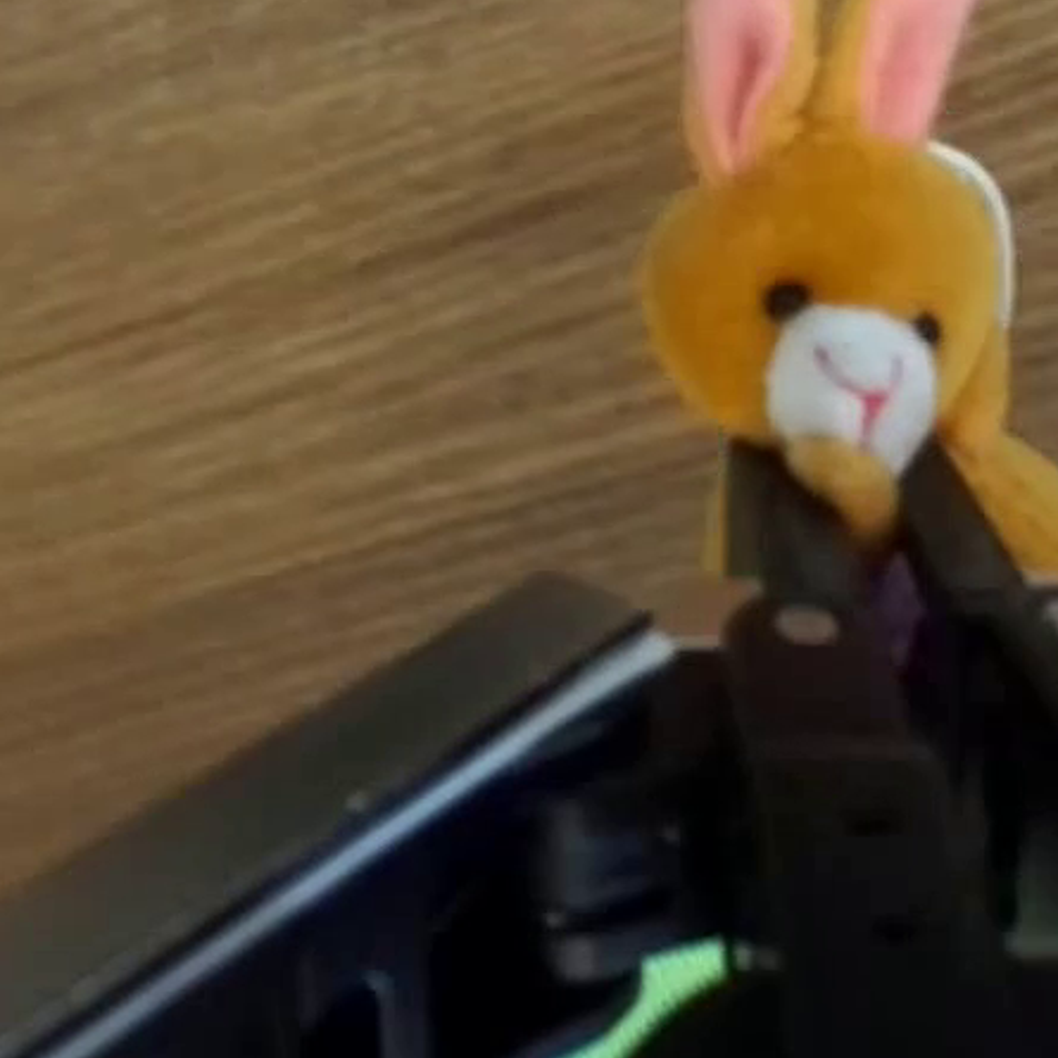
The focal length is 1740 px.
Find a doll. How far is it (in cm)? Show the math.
Pixel: (823, 269)
Edge pixels: (655, 341), (1008, 247)
Apparent span = √((1008 − 655)² + (341 − 247)²) = 365 px
Actual span ≈ 3.6 cm
Distance from the camera = focal length × actual span / apparent span = 1740 × 3.6 / 365 = 17.2 cm
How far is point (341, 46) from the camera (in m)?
0.265
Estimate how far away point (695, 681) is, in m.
0.129
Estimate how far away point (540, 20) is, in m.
0.265
